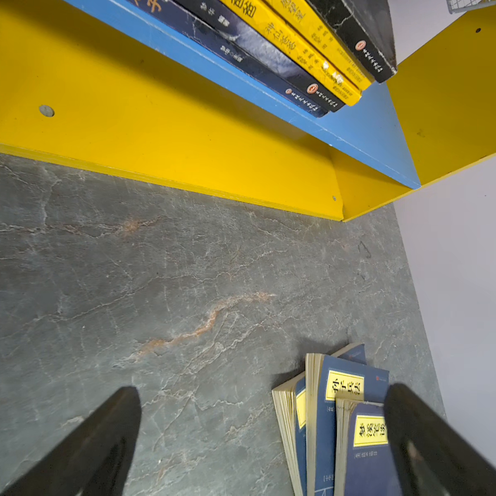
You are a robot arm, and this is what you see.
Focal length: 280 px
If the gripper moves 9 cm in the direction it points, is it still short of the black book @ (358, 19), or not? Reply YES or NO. YES.
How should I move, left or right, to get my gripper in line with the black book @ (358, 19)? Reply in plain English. For alignment with the black book @ (358, 19), the direction of travel is right.
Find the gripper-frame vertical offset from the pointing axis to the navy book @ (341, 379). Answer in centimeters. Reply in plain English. The up/down offset of the navy book @ (341, 379) from the tool axis, in the tool frame, is 21 cm down.
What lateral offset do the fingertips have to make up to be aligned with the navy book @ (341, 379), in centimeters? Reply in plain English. The lateral offset of the navy book @ (341, 379) from the gripper fingertips is 11 cm right.
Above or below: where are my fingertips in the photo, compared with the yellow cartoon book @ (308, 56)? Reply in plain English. In the photo, the fingertips are below the yellow cartoon book @ (308, 56).
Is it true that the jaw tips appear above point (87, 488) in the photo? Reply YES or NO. YES.
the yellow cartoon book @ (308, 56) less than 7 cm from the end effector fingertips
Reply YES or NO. NO.
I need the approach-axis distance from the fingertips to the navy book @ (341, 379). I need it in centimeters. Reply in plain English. The forward offset of the navy book @ (341, 379) from the gripper's fingertips along the approach axis is 17 cm.
